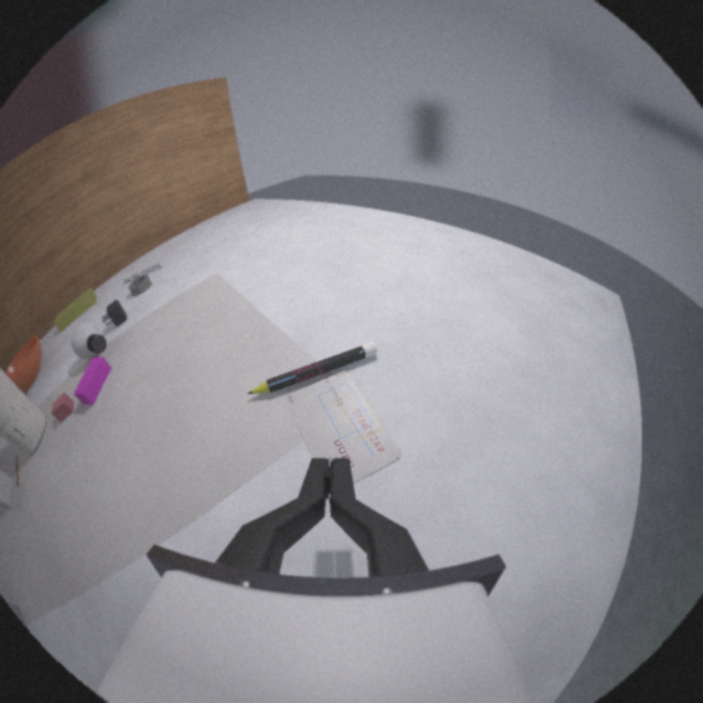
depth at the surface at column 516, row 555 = 10.7 cm.
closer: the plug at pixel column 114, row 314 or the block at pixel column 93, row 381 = The block.
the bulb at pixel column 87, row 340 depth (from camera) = 23.2 cm.
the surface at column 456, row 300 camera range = 27.7 cm.
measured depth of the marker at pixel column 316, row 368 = 21.0 cm.
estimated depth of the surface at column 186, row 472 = 16.0 cm.
